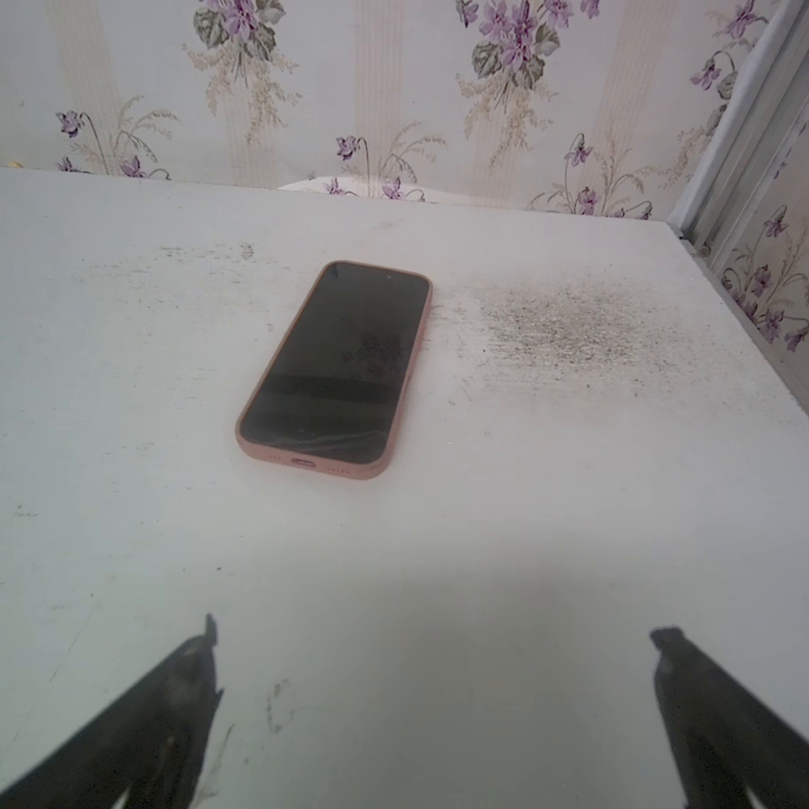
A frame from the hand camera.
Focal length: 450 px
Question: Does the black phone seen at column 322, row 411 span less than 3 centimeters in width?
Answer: no

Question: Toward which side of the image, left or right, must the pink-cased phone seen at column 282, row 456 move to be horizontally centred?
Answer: right

